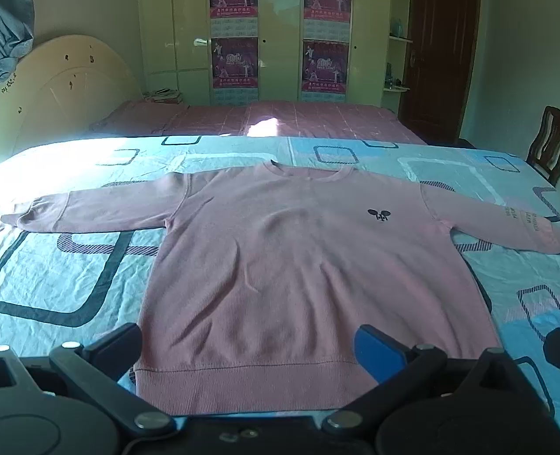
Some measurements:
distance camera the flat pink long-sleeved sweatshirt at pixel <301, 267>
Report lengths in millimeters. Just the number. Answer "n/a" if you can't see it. 465
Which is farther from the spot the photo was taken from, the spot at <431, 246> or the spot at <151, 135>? spot at <151, 135>
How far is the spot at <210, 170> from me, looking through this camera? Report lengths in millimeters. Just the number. 722
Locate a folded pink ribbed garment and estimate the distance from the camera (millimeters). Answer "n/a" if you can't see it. n/a
